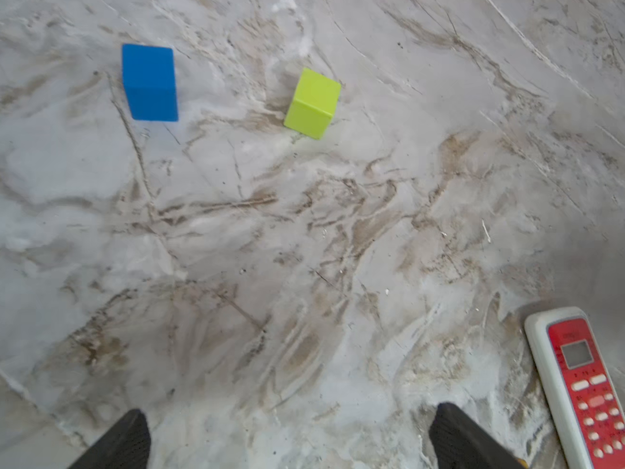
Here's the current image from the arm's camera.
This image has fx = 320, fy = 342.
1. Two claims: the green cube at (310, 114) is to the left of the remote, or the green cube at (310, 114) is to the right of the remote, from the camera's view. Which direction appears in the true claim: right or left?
left
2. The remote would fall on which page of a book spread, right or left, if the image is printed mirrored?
left
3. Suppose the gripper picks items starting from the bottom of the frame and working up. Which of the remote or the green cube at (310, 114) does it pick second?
the green cube
